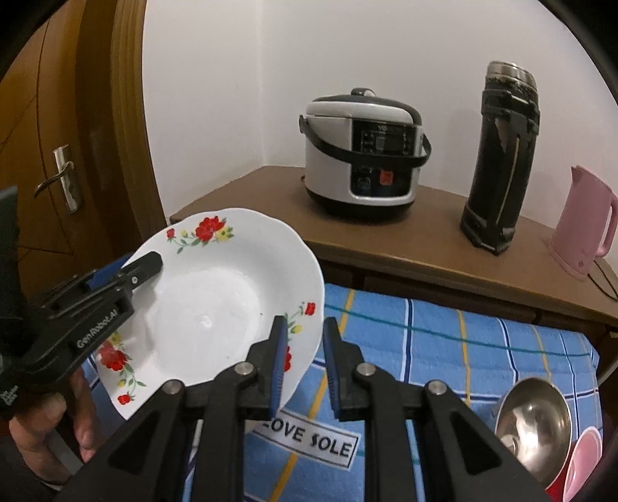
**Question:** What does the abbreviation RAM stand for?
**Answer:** Random access memory

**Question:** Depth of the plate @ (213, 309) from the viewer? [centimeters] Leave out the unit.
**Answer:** 16

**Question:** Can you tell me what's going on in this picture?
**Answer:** Black gripper jaws reach over a blue checked cloth towards a white floral dish held by a black device on the left, with kitchen items on a brown wooden surface behind.

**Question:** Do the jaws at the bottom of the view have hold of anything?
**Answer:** They look open and don't seem to be gripping anything.

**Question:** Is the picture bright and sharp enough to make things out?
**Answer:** Yes, the scene is evenly lit and mostly clear.

